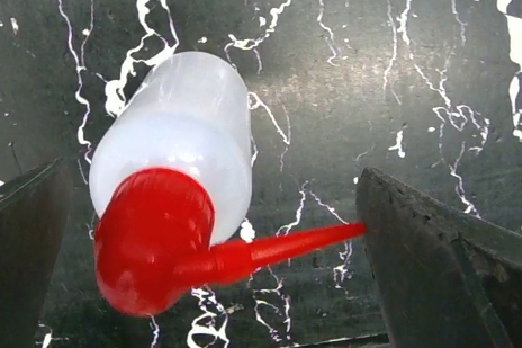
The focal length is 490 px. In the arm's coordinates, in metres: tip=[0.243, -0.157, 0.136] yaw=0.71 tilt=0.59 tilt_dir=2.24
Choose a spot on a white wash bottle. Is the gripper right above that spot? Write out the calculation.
White wash bottle: pixel (182, 134)
Where the gripper would land: (209, 160)
Offset right in the image: about -0.008 m
Offset up in the image: about 0.007 m
Image right, in the arm's axes = (cos(yaw), sin(yaw)) = (cos(0.71), sin(0.71)) = (0.758, 0.652)
Image up, in the arm's axes = (-sin(yaw), cos(yaw)) = (-0.652, 0.758)
Move = offset right * image right + offset up * image up = -0.008 * (0.758, 0.652) + 0.007 * (-0.652, 0.758) = (-0.011, 0.000) m
New position = tip + move = (0.243, -0.157) + (-0.011, 0.000) = (0.232, -0.157) m
Distance to move = sqrt((-0.011)^2 + 0.000^2) = 0.011 m
Lined up (within 0.02 m)? 0.011 < 0.02, so yes
